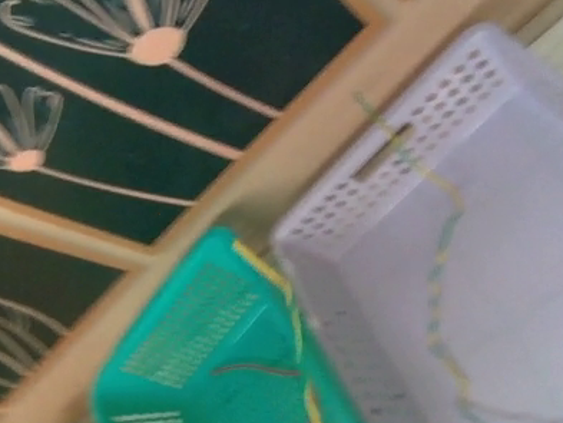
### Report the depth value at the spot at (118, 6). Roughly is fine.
0.41 metres

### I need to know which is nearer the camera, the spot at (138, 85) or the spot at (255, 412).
the spot at (138, 85)

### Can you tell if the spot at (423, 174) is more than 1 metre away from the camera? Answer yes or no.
no

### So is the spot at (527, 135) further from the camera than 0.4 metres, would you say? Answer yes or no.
yes

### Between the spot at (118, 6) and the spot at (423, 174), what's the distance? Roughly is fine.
0.29 metres

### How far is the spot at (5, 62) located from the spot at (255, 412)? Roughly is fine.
0.40 metres

